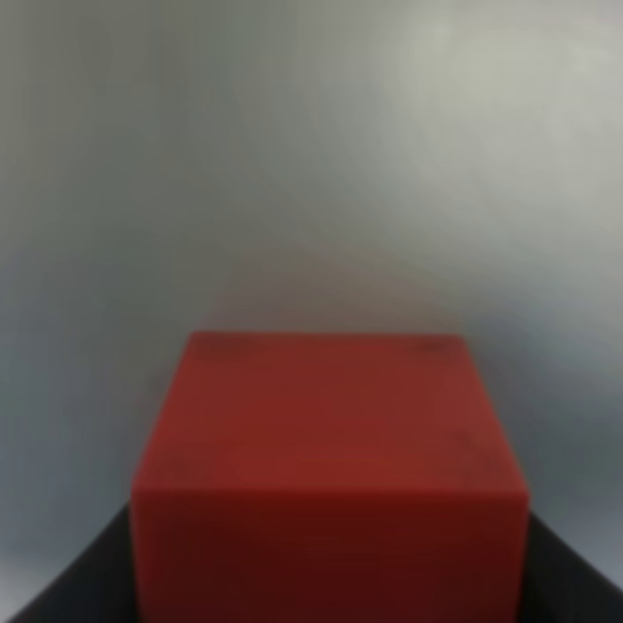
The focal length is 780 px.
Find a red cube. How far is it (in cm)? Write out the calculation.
Pixel: (329, 482)
Edge pixels: (135, 477), (522, 477)
Size in the image = 522 − 135 = 387 px
Actual size ≈ 4.3 cm
Depth = focal length × actual size / size in the image = 780 × 4.3 / 387 = 8.7 cm
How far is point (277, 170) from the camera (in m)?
0.11
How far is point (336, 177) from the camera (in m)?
0.11
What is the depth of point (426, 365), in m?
0.11
